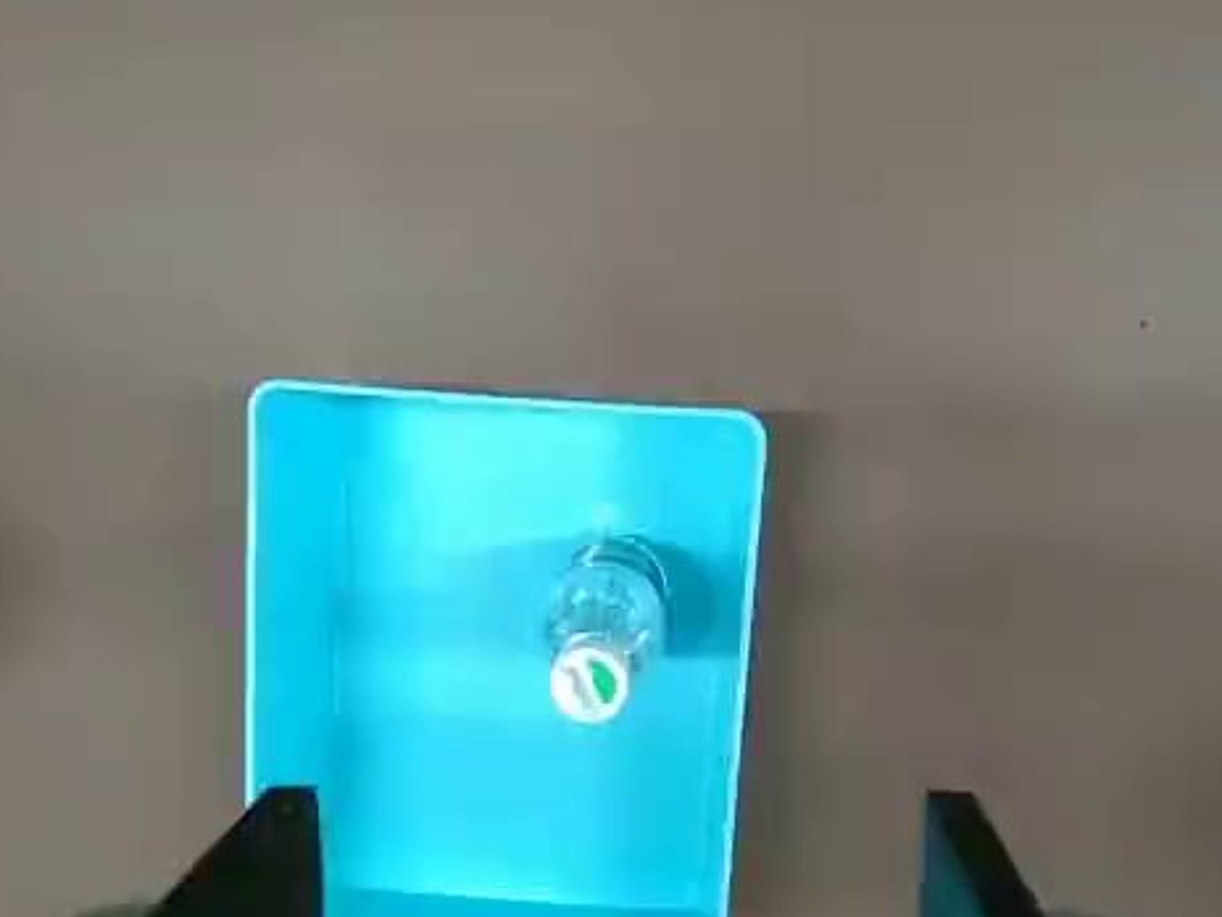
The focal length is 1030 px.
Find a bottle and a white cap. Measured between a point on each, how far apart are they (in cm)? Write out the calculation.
Bottle: at (609, 594), depth ≈ 53.1 cm
White cap: at (591, 673), depth ≈ 42.4 cm
Gap across the image ≈ 2.0 cm
Depth gap = 53.1 - 42.4 = 10.7 cm
Distance = √(gap across the image² + depth gap²) = √(2.0² + 10.7²) = 10.9 cm
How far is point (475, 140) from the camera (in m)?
0.552
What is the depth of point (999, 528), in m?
0.577
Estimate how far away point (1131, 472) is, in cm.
57.2
